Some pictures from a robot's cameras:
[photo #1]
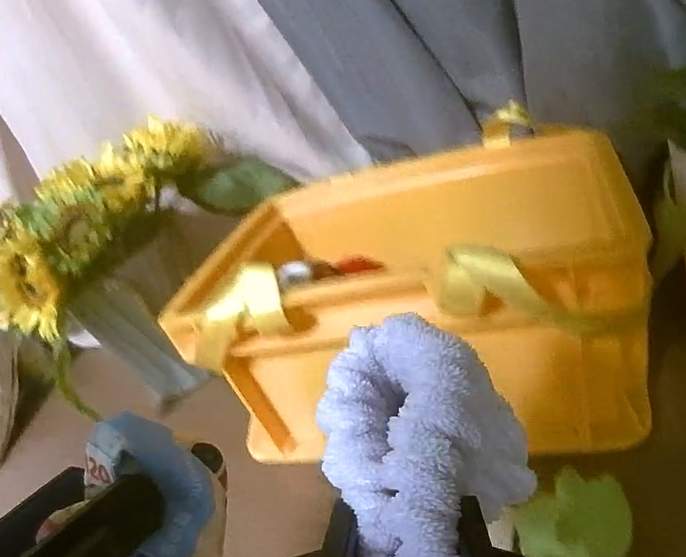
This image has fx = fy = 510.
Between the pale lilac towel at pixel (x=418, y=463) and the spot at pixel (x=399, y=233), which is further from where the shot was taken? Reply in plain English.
As for the spot at pixel (x=399, y=233) and the pale lilac towel at pixel (x=418, y=463), the farther away is the spot at pixel (x=399, y=233).
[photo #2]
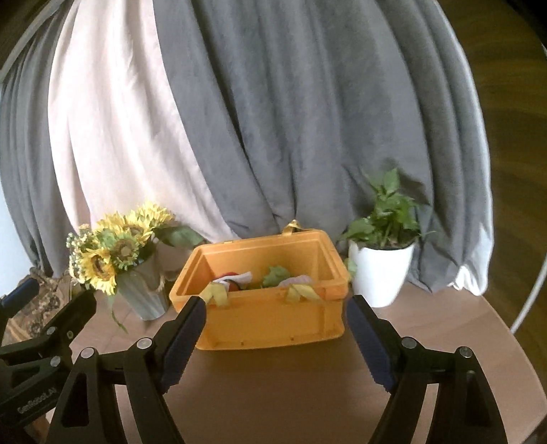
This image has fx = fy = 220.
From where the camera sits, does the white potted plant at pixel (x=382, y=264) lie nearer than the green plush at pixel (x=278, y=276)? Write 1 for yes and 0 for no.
1
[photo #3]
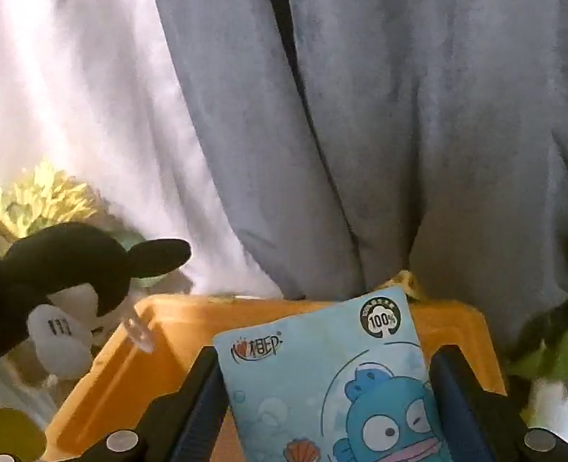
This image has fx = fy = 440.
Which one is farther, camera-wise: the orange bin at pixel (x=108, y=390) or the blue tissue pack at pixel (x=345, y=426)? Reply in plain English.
Of the orange bin at pixel (x=108, y=390) and the blue tissue pack at pixel (x=345, y=426), the one sitting further away is the orange bin.
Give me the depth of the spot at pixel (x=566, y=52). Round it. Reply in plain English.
The distance between the lens and the spot at pixel (x=566, y=52) is 30 cm.
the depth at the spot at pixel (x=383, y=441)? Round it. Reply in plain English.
Along the camera's viewing axis, the spot at pixel (x=383, y=441) is 9 cm out.
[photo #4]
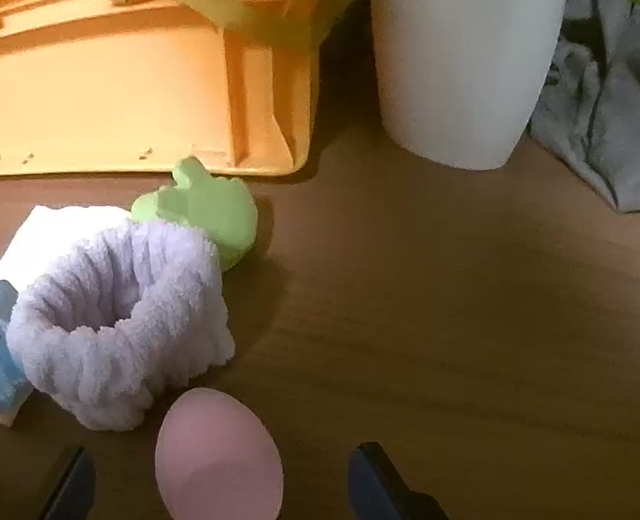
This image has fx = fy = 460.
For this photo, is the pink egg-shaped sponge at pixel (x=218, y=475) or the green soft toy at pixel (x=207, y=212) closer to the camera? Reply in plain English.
Out of the pink egg-shaped sponge at pixel (x=218, y=475) and the green soft toy at pixel (x=207, y=212), closest to the camera is the pink egg-shaped sponge.
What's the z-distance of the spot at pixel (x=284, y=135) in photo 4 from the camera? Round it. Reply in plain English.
From where the picture was taken, the spot at pixel (x=284, y=135) in photo 4 is about 26 cm away.
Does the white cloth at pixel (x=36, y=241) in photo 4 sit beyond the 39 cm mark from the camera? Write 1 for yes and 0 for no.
0
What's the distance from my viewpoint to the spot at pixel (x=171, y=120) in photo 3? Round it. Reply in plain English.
The spot at pixel (x=171, y=120) in photo 3 has a depth from the camera of 44 cm.
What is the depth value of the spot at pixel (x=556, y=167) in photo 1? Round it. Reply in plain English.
The camera is separated from the spot at pixel (x=556, y=167) in photo 1 by 35 cm.
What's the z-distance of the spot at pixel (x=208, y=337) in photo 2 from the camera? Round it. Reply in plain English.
Measured from the camera, the spot at pixel (x=208, y=337) in photo 2 is 35 cm away.
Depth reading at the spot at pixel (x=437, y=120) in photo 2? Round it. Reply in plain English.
In camera coordinates, the spot at pixel (x=437, y=120) in photo 2 has a depth of 30 cm.
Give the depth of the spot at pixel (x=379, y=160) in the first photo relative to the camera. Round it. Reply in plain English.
The spot at pixel (x=379, y=160) in the first photo sits 55 cm from the camera.
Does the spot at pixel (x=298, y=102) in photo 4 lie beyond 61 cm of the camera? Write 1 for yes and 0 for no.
0
